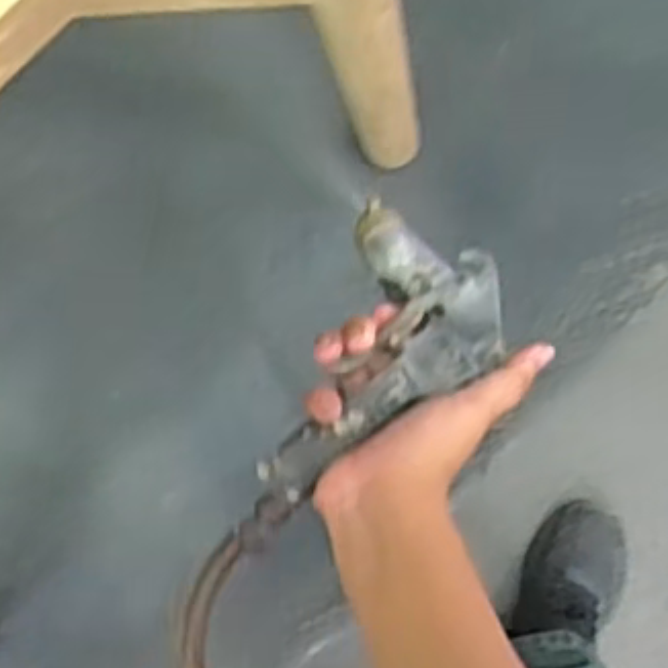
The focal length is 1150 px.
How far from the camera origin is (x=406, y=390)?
0.588 m

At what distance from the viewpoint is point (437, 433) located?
0.551 meters

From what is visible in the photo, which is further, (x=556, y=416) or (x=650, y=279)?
(x=556, y=416)

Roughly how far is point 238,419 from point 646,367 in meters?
0.613

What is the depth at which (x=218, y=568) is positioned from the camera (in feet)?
1.851

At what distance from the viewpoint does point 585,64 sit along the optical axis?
86.9 cm

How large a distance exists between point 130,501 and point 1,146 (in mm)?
254

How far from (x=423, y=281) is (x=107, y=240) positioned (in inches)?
10.70

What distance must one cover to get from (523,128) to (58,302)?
1.203 ft

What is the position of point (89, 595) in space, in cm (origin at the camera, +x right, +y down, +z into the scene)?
(-16.9, 18.1, 79.8)

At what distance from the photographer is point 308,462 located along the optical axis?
0.575m

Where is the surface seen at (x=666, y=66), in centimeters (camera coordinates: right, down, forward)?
(24.7, -19.8, 85.4)

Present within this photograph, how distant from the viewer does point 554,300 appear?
836mm

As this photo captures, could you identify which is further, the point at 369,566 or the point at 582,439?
the point at 582,439

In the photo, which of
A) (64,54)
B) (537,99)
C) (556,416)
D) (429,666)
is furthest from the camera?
(556,416)

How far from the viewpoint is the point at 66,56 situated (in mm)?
775

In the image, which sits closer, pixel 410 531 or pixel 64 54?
pixel 410 531

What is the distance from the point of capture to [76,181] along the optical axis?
79.0cm

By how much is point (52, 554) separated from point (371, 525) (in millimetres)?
352

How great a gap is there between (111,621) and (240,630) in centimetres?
8.9

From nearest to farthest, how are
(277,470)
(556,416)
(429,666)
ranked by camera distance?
1. (429,666)
2. (277,470)
3. (556,416)

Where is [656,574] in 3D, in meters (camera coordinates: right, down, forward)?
(0.362, 0.270, 1.276)

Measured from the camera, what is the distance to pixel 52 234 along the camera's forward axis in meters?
0.793
